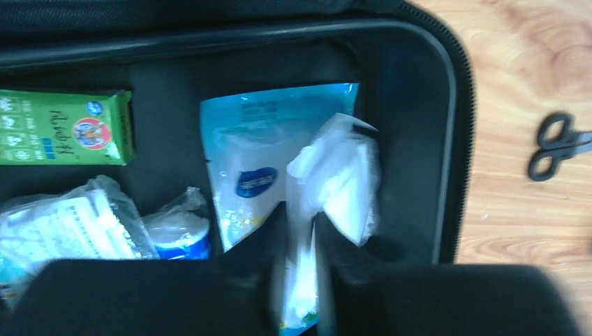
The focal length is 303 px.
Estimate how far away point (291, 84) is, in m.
0.172
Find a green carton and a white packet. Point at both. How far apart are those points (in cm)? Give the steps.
Green carton: at (62, 128), depth ≈ 13.2 cm
White packet: at (338, 178), depth ≈ 15.2 cm
Gap across the image ≈ 12.7 cm
Depth gap = 15.2 - 13.2 = 2.0 cm
Total distance = sqrt(gap across the image^2 + depth gap^2) = sqrt(12.7^2 + 2.0^2) = 12.9 cm
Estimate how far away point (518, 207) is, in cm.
28.7
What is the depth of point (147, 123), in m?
0.158
